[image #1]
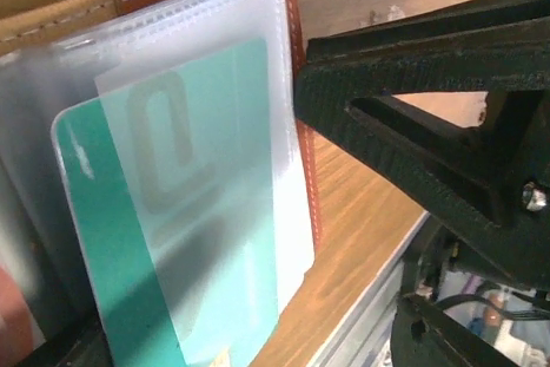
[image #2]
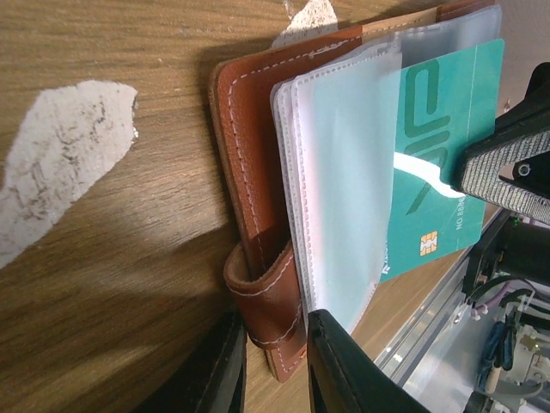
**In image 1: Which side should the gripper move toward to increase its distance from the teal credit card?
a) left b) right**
b

